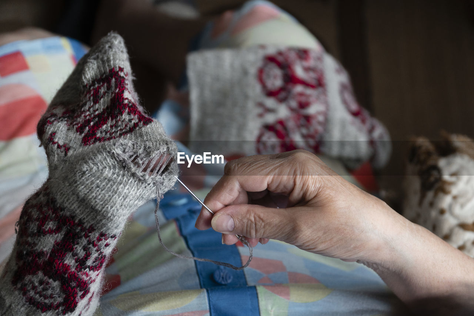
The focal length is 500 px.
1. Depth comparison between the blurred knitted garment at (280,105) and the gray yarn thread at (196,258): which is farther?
The blurred knitted garment is farther.
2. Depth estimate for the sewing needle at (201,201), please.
It's roughly 329 mm from the lens.
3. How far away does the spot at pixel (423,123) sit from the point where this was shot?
About 815 mm from the camera.
